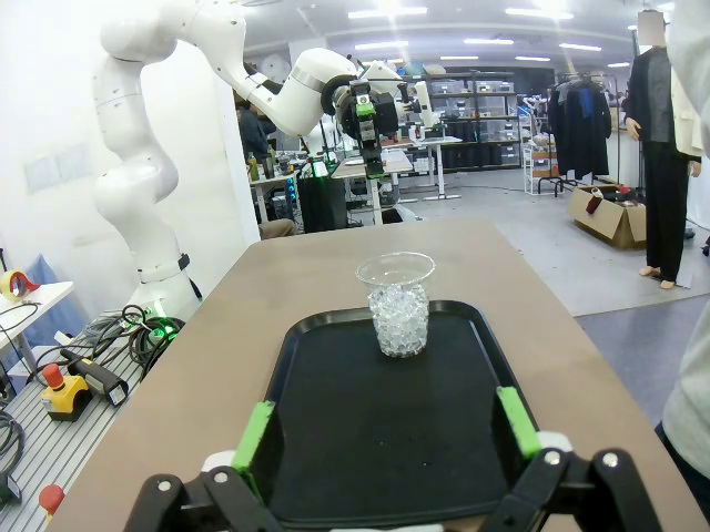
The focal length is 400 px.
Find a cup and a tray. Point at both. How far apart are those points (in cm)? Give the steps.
Cup: pixel (393, 277), depth ~ 45.6 cm
Tray: pixel (391, 448), depth ~ 32.9 cm
Difference in the image plane ~ 14.9 cm
Depth difference = 45.6 - 32.9 = 12.7 cm
Straight-line distance = sqrt(difference in the image plane**2 + depth difference**2) = sqrt(14.9**2 + 12.7**2) = 19.6 cm
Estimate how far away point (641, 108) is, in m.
1.731
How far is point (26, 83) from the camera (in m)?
1.640
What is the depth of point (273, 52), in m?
5.485
